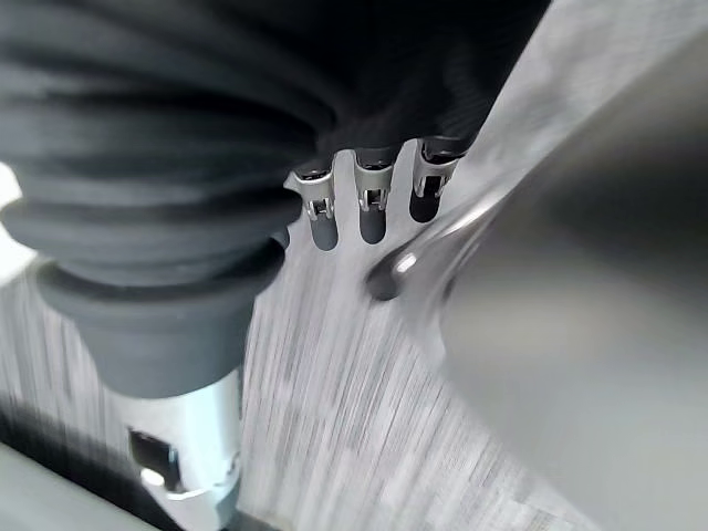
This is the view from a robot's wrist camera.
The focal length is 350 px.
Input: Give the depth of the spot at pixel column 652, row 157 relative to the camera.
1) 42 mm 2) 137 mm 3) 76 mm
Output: 2) 137 mm
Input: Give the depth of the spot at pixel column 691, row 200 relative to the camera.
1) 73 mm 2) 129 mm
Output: 2) 129 mm
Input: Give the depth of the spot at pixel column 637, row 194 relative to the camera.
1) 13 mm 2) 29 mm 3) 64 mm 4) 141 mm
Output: 4) 141 mm
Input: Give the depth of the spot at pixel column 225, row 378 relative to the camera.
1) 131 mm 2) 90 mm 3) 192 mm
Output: 2) 90 mm
